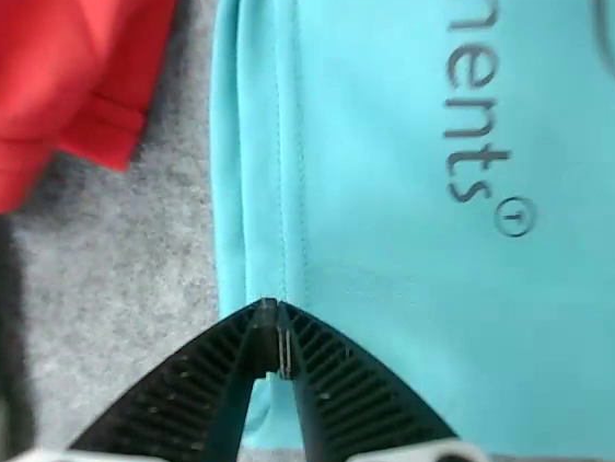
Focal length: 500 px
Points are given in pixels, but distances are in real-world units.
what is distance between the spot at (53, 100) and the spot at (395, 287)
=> 9.8 cm.
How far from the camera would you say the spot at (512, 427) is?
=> 14.2 cm.
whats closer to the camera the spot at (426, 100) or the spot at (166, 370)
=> The spot at (166, 370).
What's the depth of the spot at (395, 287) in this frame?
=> 14.2 cm.
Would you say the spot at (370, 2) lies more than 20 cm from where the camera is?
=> No.
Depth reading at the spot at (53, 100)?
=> 10.5 cm.
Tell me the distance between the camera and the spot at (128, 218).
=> 15.0 cm.
